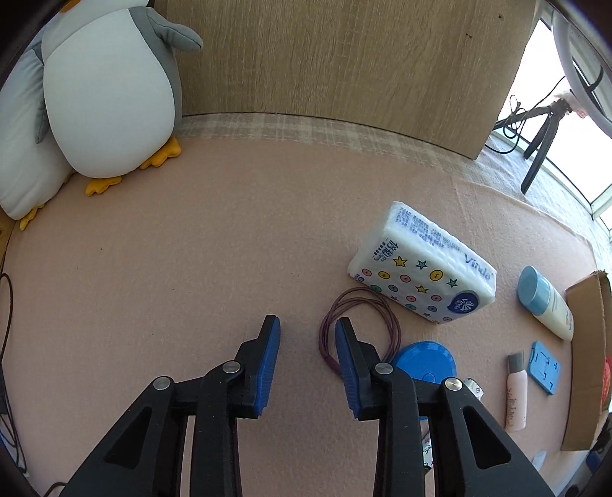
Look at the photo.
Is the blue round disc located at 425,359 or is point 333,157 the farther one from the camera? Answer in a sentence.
The farther one is point 333,157.

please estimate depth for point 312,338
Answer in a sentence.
Its depth is about 5.0 inches.

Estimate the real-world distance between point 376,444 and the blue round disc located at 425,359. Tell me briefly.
About 2.3 inches apart.

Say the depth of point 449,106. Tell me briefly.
About 7.2 inches.

